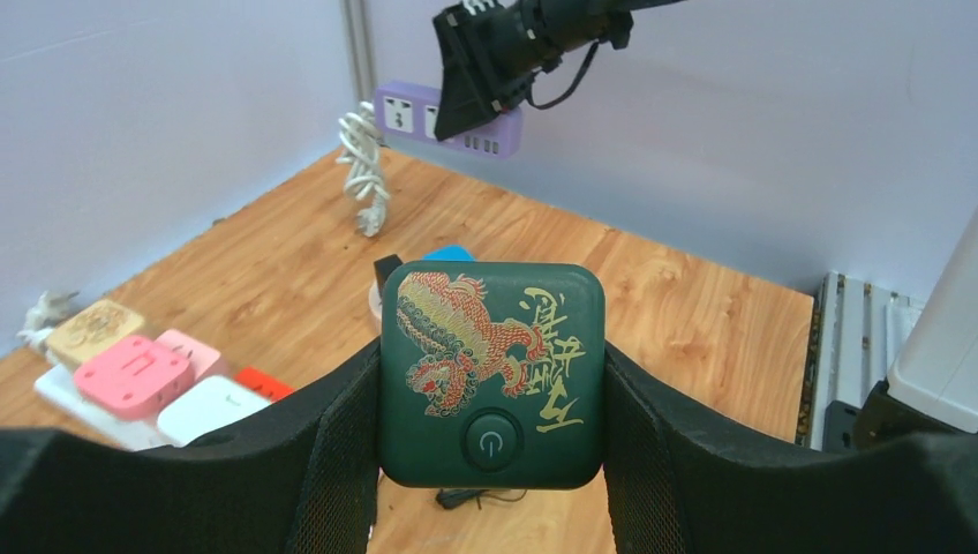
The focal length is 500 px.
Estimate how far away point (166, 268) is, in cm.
58.4
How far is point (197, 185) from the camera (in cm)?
62.1
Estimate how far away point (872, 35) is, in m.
0.47
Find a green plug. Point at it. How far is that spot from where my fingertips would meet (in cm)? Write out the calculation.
Where the fingertips would meet: pixel (495, 344), depth ≈ 14.9 cm
Green plug: pixel (494, 345), depth ≈ 11.9 cm
Forward = object depth - fingertip depth = 11.9 - 14.9 = -3.0 cm
Right of the fingertips ≈ 0.0 cm
Down from the fingertips ≈ -0.3 cm
Straight-line distance = √(forward² + right² + down²) = √((-3.0)² + 0.0² + (-0.3)²) = 3.0 cm
